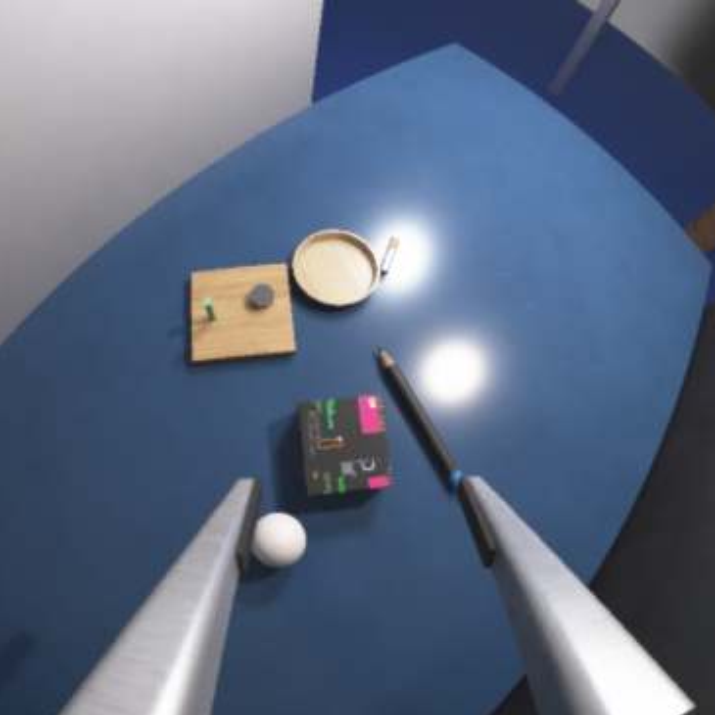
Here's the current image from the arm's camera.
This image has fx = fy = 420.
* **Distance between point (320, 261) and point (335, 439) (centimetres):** 17.7 cm
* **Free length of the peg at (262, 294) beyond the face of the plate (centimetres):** 0.9 cm
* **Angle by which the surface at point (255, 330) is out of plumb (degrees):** 90 degrees
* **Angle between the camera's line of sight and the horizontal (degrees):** 69 degrees
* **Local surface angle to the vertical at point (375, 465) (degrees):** 90 degrees
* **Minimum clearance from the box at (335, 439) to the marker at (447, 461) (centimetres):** 2.3 cm
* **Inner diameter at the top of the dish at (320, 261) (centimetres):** 7.8 cm
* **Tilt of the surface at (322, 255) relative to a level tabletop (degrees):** 1 degree
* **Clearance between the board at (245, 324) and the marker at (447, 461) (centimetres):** 7.4 cm
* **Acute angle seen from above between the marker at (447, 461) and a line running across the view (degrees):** 60 degrees
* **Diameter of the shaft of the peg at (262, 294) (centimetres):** 2.2 cm
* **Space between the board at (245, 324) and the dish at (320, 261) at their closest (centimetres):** 0.6 cm
